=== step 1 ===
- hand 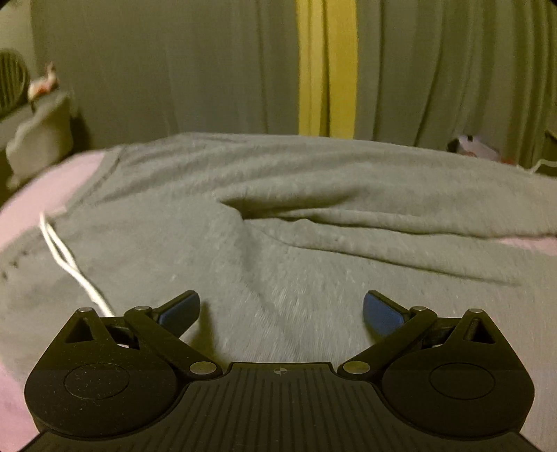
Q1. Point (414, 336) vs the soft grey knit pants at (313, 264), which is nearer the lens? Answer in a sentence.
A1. Looking at point (414, 336) and the soft grey knit pants at (313, 264), what sits nearer the lens is point (414, 336).

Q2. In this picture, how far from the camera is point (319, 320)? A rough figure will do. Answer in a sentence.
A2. From the lens, point (319, 320) is about 15 cm away.

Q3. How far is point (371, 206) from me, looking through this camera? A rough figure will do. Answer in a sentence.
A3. From the look of it, point (371, 206) is 21 cm from the camera.

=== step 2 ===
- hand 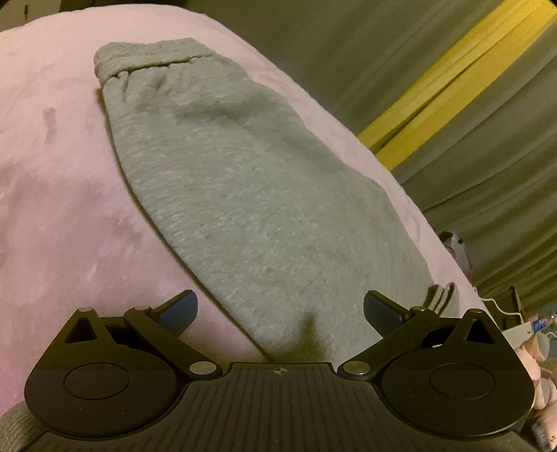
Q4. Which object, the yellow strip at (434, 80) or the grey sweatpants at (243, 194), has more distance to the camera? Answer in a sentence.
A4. Of the yellow strip at (434, 80) and the grey sweatpants at (243, 194), the one with the larger depth is the yellow strip.

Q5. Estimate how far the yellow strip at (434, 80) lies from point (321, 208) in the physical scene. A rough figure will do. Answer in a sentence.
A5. A string stretched from point (321, 208) to the yellow strip at (434, 80) would measure 96 cm.

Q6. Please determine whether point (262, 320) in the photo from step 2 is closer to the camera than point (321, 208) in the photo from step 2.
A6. yes

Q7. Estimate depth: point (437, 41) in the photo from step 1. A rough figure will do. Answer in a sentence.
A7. From the look of it, point (437, 41) in the photo from step 1 is 67 cm from the camera.

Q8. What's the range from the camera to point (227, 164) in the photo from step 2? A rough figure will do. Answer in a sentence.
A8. From where the picture was taken, point (227, 164) in the photo from step 2 is about 24 cm away.

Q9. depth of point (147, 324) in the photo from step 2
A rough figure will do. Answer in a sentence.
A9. The image puts point (147, 324) in the photo from step 2 at a depth of 8 cm.

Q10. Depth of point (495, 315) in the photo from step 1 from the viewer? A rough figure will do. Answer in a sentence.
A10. Along the camera's viewing axis, point (495, 315) in the photo from step 1 is 14 cm out.

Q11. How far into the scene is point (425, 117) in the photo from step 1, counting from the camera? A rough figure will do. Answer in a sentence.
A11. Point (425, 117) in the photo from step 1 appears at a camera distance of 91 cm.

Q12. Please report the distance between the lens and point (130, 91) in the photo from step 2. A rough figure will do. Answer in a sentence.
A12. Seen from the camera, point (130, 91) in the photo from step 2 lies at a depth of 18 cm.

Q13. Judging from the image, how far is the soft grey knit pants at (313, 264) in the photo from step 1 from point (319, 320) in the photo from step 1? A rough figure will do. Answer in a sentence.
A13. The real-world distance between the soft grey knit pants at (313, 264) in the photo from step 1 and point (319, 320) in the photo from step 1 is approximately 5 cm.

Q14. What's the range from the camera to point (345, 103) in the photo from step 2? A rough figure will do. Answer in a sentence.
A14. The camera's distance to point (345, 103) in the photo from step 2 comes out to 100 cm.

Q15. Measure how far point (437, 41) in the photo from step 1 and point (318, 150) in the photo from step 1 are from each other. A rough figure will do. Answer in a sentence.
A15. The direct distance between point (437, 41) in the photo from step 1 and point (318, 150) in the photo from step 1 works out to 94 cm.

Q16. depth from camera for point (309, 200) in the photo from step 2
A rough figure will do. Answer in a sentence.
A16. The image puts point (309, 200) in the photo from step 2 at a depth of 27 cm.

